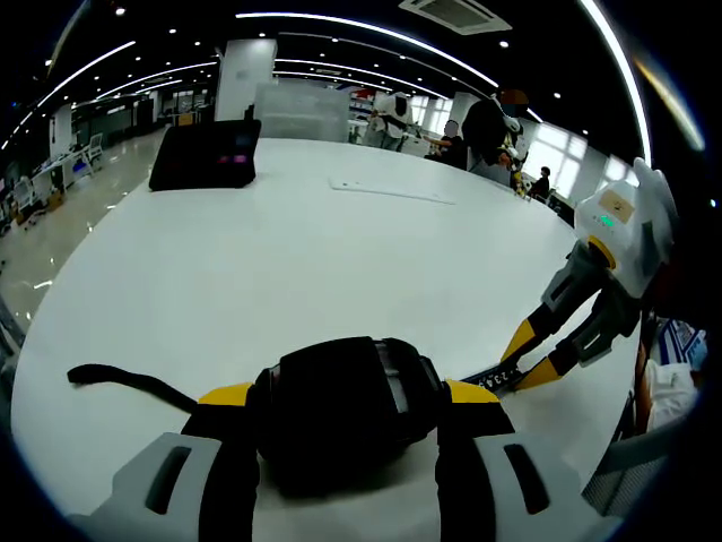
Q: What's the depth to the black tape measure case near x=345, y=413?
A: About 7.2 centimeters
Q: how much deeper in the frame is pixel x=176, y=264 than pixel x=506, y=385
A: About 4.2 centimeters
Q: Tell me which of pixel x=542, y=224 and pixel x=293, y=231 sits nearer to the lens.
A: Pixel x=293, y=231
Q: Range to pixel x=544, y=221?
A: About 86.1 centimeters
